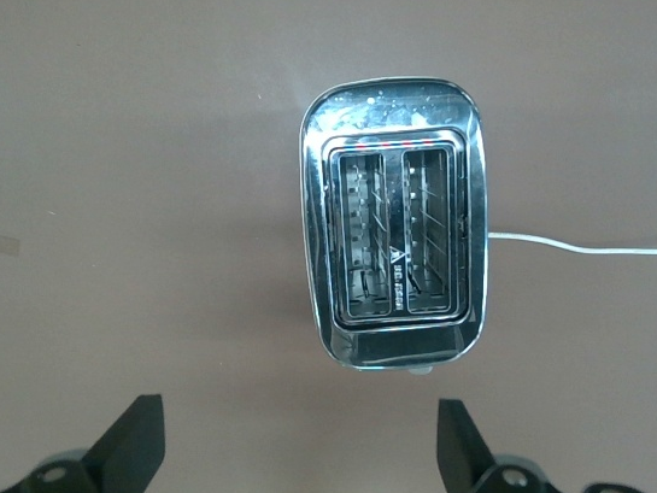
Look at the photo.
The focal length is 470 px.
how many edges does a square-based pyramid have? 8 edges
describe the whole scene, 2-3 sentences A shiny chrome two-slot toaster sits on a plain grayish-brown surface, seen from above. A white cord runs from it off the right edge. Two black gripper fingers poke in from the bottom corners.
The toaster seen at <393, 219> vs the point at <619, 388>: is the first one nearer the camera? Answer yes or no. yes
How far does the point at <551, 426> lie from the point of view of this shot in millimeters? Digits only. 628
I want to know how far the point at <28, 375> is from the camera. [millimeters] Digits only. 621
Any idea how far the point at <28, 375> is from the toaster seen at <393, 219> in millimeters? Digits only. 542
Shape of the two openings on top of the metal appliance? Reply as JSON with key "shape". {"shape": "rectangle"}
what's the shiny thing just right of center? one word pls Toaster
